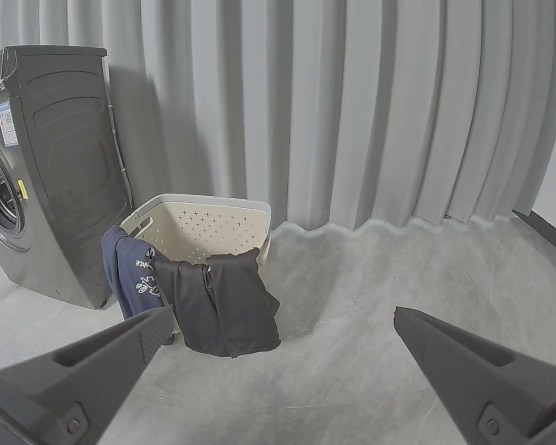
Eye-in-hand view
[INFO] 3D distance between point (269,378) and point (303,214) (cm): 69.8
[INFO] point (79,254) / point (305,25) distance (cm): 110.0
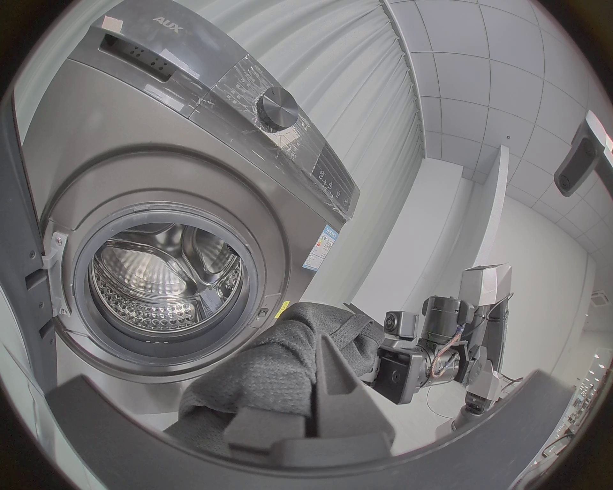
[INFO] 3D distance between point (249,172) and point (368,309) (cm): 247.5
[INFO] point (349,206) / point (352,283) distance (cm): 186.2
